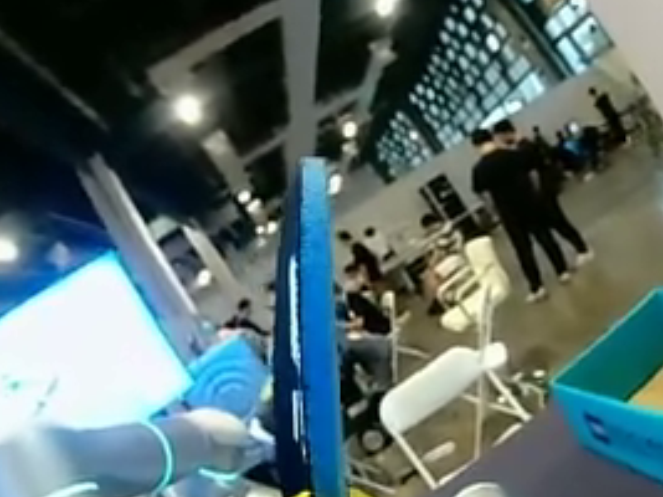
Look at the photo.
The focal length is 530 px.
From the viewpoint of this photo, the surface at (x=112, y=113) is 224.1 inches away.
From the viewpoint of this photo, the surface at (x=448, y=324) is 122.8 inches away.
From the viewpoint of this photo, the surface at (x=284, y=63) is 264.4 inches away.
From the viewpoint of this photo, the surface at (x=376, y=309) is 194.7 inches away.
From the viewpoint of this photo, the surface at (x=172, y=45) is 215.0 inches away.
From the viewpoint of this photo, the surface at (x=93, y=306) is 73.9 inches away.
